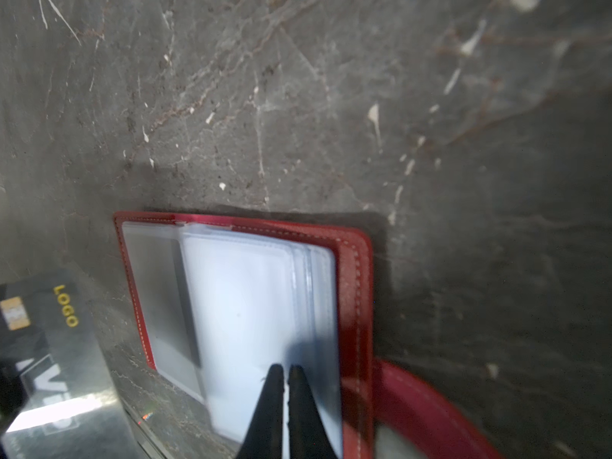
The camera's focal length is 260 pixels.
What's the distance to the credit card located at (39,358) from the camera position? (Unit: centimeters) No need to be exact.

9 cm.

Report the depth difference of point (161,111) with respect to point (360,210). (Unit: centimeters) No need to be exact.

4 cm.

the camera and point (421,292) more than 5 cm apart? Reply YES or NO.

YES.

Is point (48,80) located more distant from the camera compared to point (97,363)? Reply YES or NO.

YES.

Out of point (334,214) and point (191,361), which is closer in?

Point (334,214).

Could you tell me how far apart the credit card located at (39,358) and point (360,210) really are? (Unit: centimeters) No need to be exact.

13 cm.

